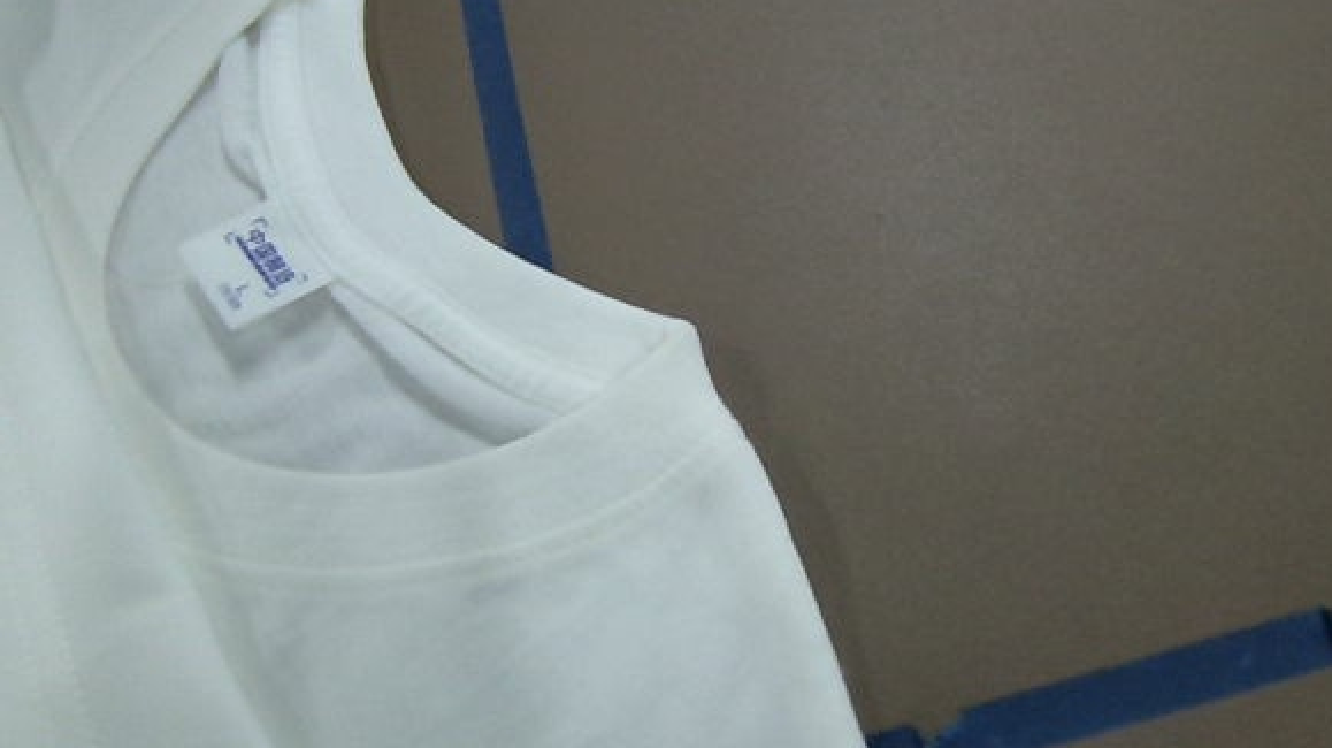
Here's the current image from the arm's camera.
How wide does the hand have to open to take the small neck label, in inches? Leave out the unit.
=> 1.0
